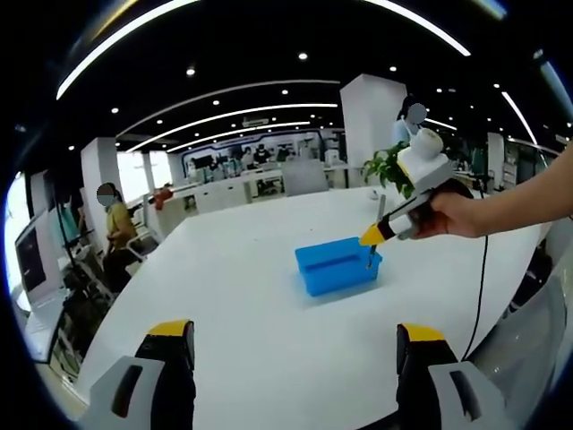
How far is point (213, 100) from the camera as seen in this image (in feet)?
9.93

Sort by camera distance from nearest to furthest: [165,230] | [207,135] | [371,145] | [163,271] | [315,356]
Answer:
[315,356], [163,271], [165,230], [371,145], [207,135]

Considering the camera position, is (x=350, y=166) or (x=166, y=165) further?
(x=166, y=165)

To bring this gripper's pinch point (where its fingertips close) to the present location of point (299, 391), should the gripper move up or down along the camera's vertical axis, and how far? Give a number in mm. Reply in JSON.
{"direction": "down", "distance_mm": 154}

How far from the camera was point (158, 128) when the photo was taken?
333.4 cm

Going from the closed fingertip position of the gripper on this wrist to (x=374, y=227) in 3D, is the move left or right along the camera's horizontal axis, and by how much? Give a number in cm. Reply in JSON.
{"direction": "right", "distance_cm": 11.1}

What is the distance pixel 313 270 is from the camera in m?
0.44

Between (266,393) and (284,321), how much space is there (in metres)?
0.14

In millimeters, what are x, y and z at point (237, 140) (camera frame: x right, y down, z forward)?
(-1783, -2776, 4969)

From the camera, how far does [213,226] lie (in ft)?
2.81

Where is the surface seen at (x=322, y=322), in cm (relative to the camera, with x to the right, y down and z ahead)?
(4.4, 15.7, 30.3)

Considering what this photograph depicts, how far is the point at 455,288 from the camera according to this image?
296 mm

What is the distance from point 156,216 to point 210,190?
1.00 m

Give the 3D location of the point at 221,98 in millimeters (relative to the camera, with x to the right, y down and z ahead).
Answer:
(-1660, -2936, 3129)

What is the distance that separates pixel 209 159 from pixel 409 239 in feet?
18.22

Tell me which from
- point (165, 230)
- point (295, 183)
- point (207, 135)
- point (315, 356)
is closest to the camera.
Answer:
point (315, 356)

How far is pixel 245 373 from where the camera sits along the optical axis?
0.719 feet

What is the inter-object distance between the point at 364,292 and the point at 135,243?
2.00 meters

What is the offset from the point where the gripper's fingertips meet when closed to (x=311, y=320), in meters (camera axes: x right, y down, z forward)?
(0.021, 0.097, 0.197)

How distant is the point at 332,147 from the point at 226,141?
321.0 centimetres

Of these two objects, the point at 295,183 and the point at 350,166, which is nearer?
the point at 295,183

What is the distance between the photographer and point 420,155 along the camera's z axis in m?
0.19

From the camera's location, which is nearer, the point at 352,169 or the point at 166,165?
the point at 352,169

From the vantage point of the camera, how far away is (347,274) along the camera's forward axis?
366 mm

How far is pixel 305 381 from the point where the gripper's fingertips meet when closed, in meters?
0.17

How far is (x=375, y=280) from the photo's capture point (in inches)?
15.07

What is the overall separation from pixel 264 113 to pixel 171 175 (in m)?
3.61
